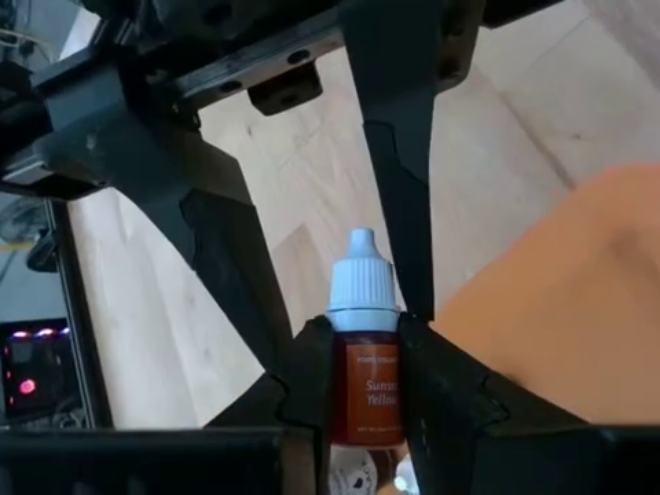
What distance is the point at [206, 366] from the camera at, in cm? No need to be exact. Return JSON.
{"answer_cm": 36}
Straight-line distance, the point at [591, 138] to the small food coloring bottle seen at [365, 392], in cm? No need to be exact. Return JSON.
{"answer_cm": 16}
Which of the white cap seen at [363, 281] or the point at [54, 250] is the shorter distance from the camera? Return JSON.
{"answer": "white cap seen at [363, 281]"}
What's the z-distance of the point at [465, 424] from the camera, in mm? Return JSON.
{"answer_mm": 62}
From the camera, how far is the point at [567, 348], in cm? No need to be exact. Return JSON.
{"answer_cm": 19}
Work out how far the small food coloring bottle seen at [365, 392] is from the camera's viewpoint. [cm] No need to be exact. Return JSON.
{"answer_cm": 9}
